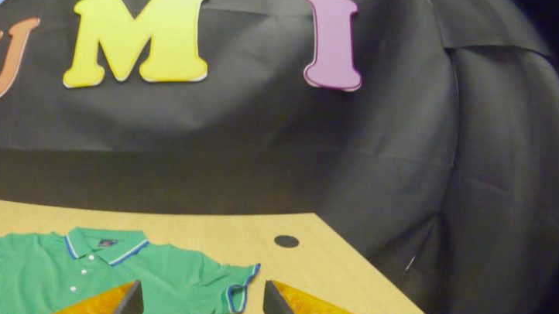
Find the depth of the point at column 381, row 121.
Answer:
600 mm.
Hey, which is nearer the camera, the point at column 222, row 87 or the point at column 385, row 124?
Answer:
The point at column 222, row 87.
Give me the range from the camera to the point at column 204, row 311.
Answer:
253 mm.
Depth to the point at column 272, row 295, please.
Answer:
124 mm.
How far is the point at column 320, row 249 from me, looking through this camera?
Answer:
490 mm.
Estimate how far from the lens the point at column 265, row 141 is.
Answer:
547 mm.
